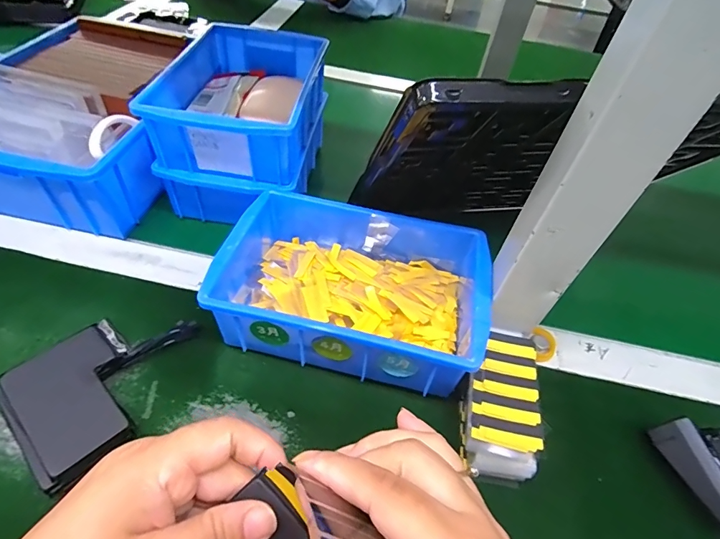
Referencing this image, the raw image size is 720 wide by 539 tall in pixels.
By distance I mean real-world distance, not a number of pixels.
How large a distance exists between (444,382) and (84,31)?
59.2 centimetres

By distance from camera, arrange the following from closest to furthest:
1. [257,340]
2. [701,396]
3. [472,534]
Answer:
[472,534] → [257,340] → [701,396]

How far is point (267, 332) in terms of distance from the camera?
0.969 feet

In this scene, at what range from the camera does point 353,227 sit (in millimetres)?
367

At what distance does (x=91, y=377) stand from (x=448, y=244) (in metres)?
0.29

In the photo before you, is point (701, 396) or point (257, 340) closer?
point (257, 340)

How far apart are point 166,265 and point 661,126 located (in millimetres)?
371

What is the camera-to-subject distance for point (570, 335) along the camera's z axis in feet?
1.19

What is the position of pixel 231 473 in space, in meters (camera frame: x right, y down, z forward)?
(-0.058, 0.092, 0.185)

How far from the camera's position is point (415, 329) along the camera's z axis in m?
0.32

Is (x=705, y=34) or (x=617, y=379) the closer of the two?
(x=705, y=34)

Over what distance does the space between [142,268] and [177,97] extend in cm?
16.2

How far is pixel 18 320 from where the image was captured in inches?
12.71

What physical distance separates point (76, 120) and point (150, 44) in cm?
19.6

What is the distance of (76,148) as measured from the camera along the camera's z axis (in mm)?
394

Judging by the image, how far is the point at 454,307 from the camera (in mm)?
341

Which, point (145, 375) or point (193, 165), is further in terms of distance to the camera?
point (193, 165)

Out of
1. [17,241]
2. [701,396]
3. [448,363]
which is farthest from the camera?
[17,241]

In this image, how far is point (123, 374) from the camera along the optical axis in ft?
0.99

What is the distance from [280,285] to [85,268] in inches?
7.11

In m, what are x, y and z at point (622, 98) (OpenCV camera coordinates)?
(0.116, -0.076, 0.181)

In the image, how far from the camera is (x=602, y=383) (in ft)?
1.08

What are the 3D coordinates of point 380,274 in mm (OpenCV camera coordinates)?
(18, 4, 357)
